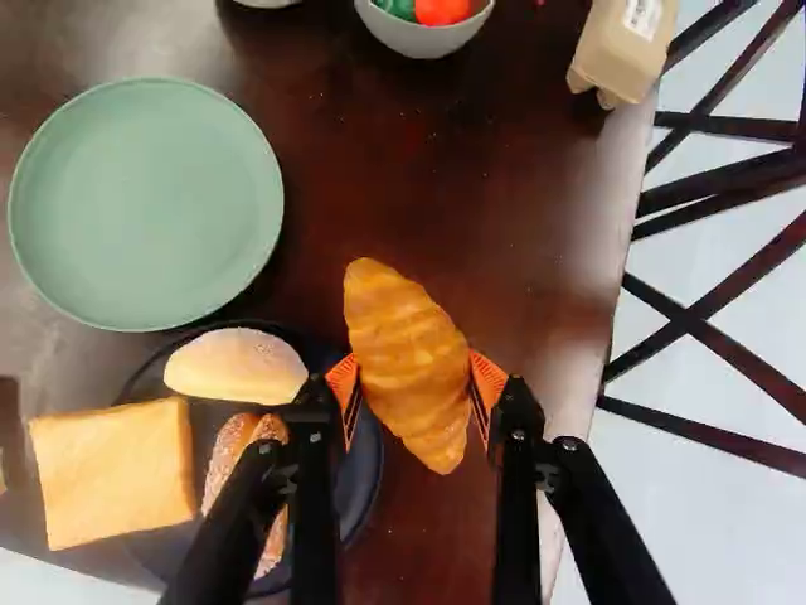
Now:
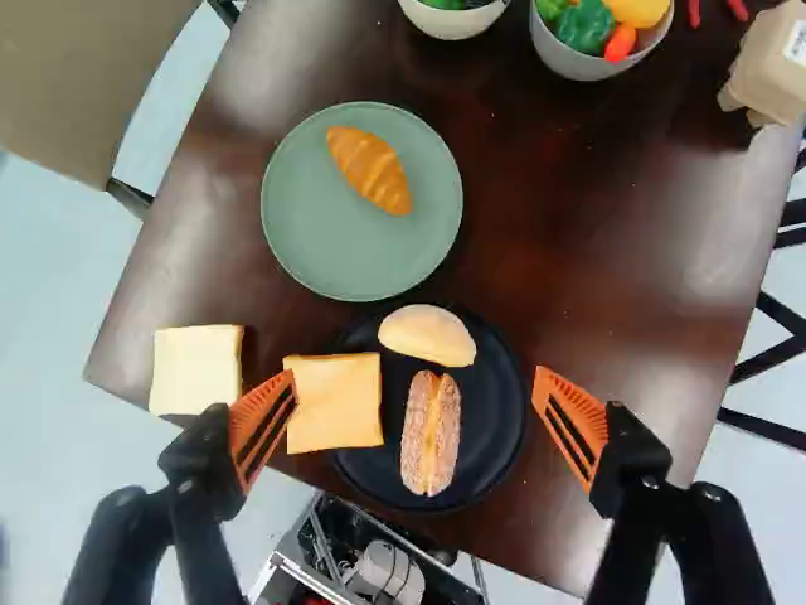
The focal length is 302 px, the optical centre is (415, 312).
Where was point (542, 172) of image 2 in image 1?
[383, 161]
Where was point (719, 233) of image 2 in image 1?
[579, 224]
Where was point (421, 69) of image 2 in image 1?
[232, 41]
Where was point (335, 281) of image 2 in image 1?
[116, 307]
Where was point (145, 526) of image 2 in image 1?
on the gripper
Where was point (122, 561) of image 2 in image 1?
on the gripper
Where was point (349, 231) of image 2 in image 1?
[140, 239]
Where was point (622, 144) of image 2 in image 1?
[471, 129]
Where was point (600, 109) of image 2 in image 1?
[444, 90]
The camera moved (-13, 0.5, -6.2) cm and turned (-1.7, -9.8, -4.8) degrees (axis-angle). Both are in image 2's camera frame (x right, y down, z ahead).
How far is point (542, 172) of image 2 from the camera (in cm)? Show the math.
In image 1: (383, 161)
Lens distortion: small
Without the rotation = (383, 161) rotated by (1.7, 9.8, 4.8) degrees = (448, 150)
Shift in x = 448 - 542 = -94 px
Pixels from centre = 448 - 415 = 33 px
Depth = (focal length · move right - pixels from centre · move ahead) / shift = (302 · (-13) - 33 · (-6.2)) / (-94) = (-3926 - (-204.6)) / (-94) = -3721.4 / (-94) = 39.6 cm
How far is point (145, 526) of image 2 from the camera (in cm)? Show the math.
In image 1: it moves with the camera, so can't triangulate
Depth by eye ≈ 10.0 cm
